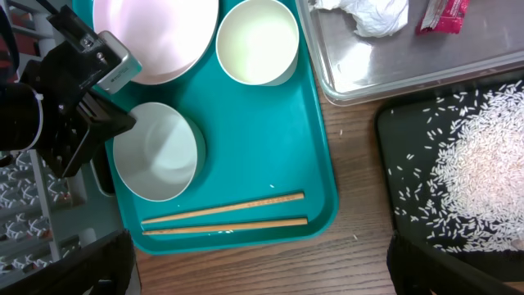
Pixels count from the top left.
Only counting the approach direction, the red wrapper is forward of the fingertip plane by 183 millimeters.
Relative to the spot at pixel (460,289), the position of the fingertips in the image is higher.
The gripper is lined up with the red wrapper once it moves 158 millimeters to the right and 76 millimeters up.
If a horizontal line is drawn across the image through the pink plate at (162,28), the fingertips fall below it.
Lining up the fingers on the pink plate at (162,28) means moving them 131 millimeters to the left and 68 millimeters up.
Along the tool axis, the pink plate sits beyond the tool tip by 312 millimeters.
